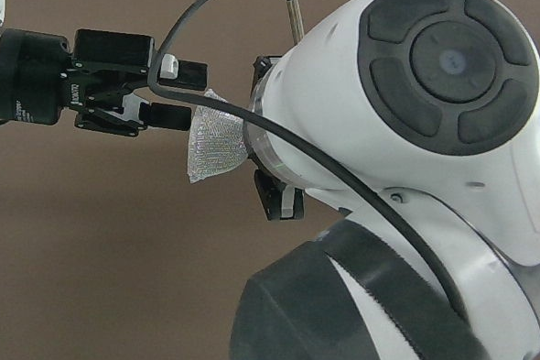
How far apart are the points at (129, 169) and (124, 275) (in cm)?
13.9
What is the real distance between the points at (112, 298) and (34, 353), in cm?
12.1
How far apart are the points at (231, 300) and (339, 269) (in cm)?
60.5
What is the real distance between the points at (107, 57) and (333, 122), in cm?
24.6
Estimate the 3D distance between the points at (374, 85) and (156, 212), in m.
0.650
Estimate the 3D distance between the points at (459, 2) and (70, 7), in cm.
70.8
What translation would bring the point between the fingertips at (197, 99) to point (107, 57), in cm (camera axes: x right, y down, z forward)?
-6.3, -3.2, -7.7
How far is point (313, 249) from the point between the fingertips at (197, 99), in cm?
27.4
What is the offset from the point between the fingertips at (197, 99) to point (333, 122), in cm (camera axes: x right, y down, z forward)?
6.5, 0.5, -28.4
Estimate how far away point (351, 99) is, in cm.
23.9
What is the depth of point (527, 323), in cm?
25.2
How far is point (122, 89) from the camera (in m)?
0.485
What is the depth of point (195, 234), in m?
0.839
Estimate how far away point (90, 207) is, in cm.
84.3
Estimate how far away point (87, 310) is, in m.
0.821
